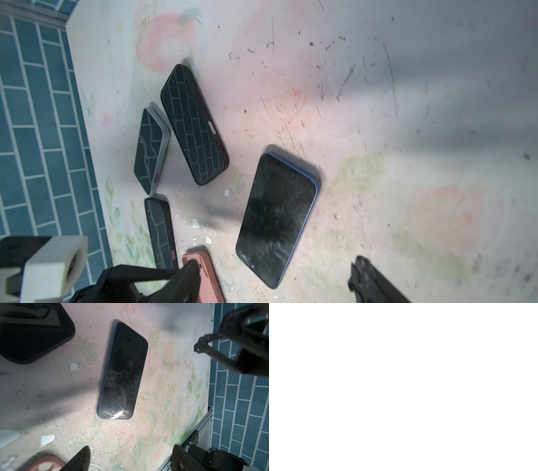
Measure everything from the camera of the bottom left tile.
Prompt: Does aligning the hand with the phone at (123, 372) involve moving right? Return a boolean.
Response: False

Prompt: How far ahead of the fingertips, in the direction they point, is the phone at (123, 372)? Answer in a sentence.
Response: For the fingertips to be even with the phone at (123, 372), the arm must advance 4.0 in.

